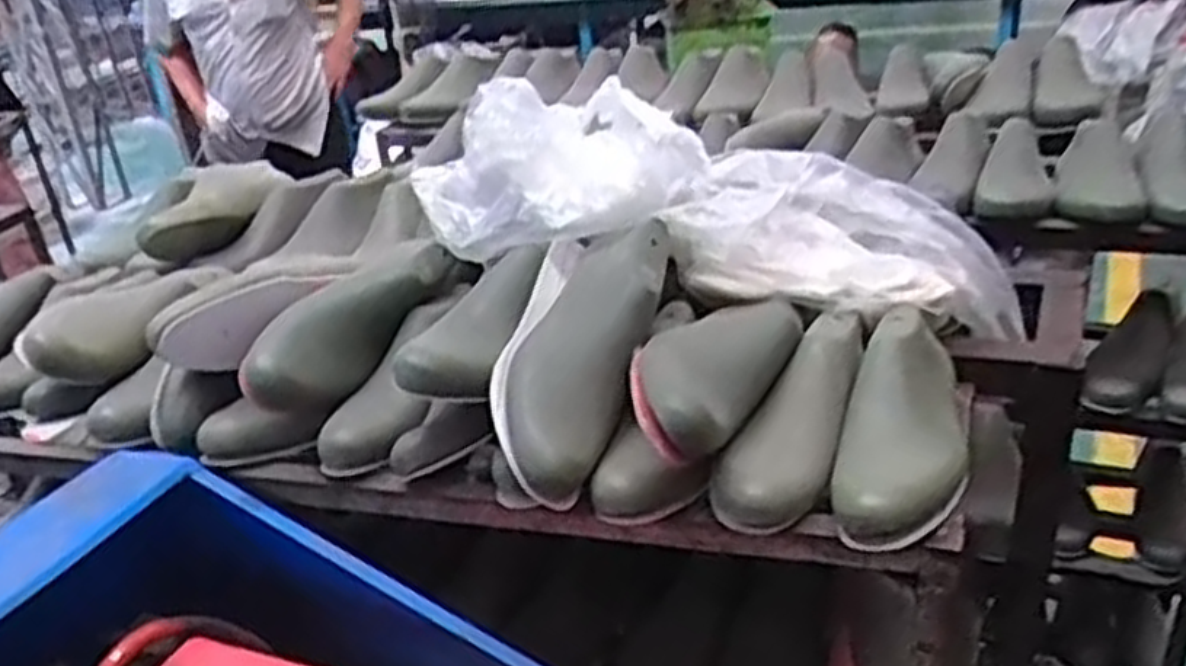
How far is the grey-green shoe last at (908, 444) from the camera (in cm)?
85.0
